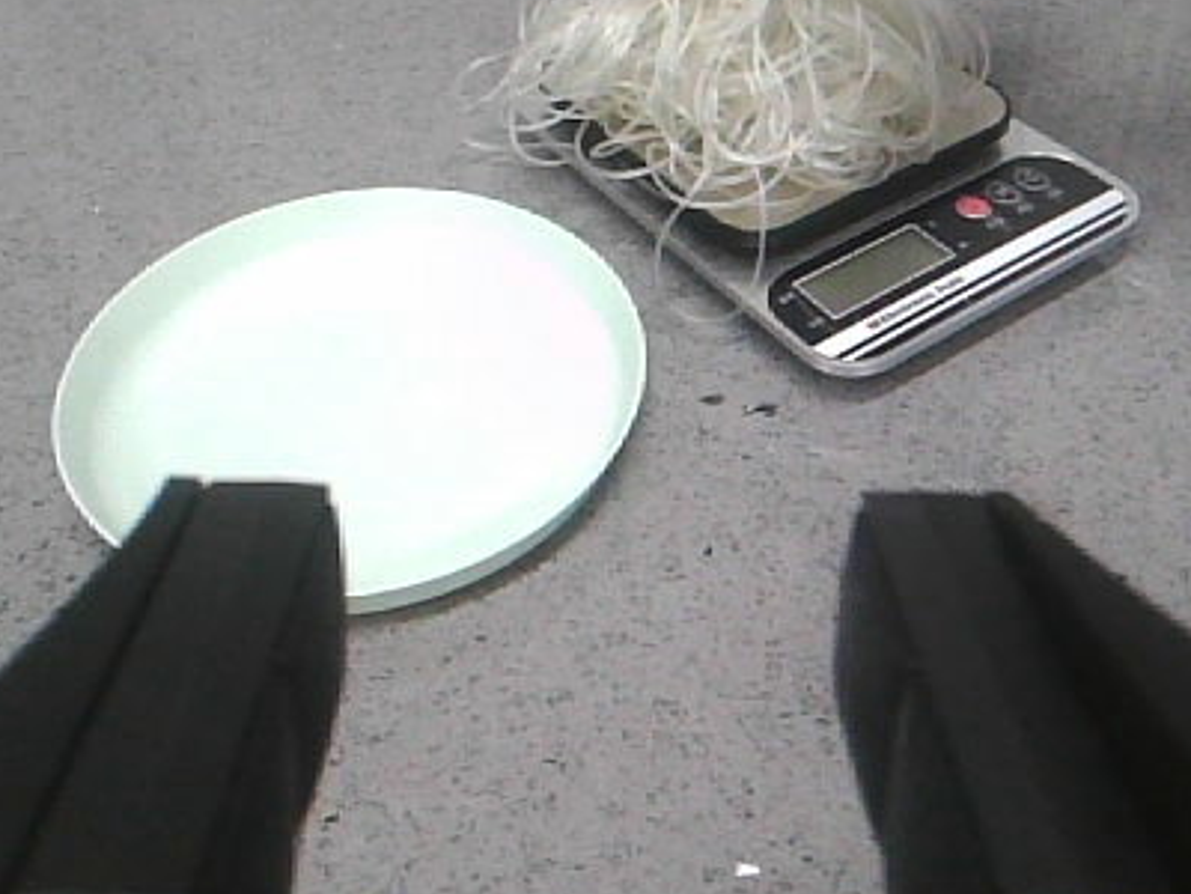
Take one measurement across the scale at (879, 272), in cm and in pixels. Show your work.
True span: about 16.2 cm
Edge pixels: (676, 257), (1137, 207)
Apparent span = sqrt((1137 - 676)^2 + (257 - 207)^2) = 464 px
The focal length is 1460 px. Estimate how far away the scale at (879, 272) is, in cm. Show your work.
Distance = focal length * true span / apparent span = 1460 * 16.2 / 464 = 51.0 cm
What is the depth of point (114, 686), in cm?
8.8
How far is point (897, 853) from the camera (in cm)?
9.7
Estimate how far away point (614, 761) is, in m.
0.373
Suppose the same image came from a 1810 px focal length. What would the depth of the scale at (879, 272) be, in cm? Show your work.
Distance = focal length * true span / apparent span = 1810 * 16.2 / 464 = 63.2 cm
